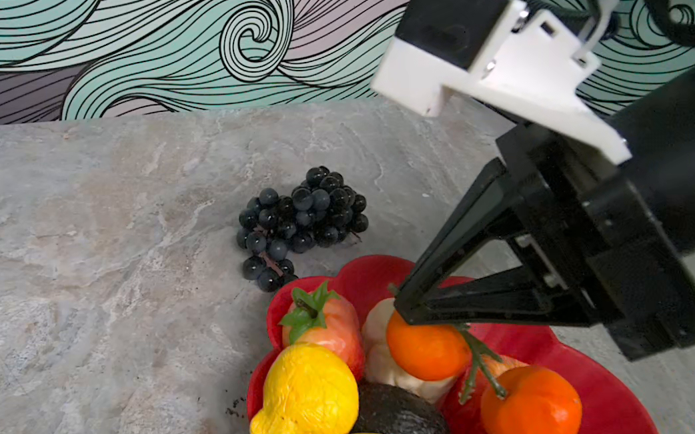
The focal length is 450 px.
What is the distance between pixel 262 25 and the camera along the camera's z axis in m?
0.647

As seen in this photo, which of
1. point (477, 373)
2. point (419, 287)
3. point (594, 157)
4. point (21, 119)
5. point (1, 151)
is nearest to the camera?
point (594, 157)

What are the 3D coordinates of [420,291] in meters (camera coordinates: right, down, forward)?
(0.033, 0.036, 0.241)

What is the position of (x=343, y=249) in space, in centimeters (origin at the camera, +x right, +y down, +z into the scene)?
(-0.8, 3.1, 45.8)

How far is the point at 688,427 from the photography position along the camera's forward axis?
0.416 meters

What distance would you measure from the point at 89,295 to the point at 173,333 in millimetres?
76

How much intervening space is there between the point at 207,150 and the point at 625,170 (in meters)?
0.433

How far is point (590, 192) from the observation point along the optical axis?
17.5 centimetres

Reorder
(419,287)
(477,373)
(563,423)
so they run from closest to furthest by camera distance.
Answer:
(419,287) → (563,423) → (477,373)

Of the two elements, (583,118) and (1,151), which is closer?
(583,118)

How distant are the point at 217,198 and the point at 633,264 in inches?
14.65

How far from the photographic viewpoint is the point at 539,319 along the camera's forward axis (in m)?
0.224

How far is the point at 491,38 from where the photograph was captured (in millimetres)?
176

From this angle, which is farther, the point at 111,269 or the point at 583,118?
the point at 111,269

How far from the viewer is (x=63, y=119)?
521 mm

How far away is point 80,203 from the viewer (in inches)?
15.54

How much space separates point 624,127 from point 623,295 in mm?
63

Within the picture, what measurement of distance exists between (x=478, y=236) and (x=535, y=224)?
2.9cm

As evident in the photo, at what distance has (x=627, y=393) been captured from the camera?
34.6 cm

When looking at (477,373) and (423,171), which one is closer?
(477,373)

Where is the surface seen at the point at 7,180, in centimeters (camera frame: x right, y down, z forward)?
(-34.3, -3.7, 38.8)

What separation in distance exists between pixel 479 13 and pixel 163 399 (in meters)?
0.268

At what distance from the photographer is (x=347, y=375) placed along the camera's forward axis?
24.5cm
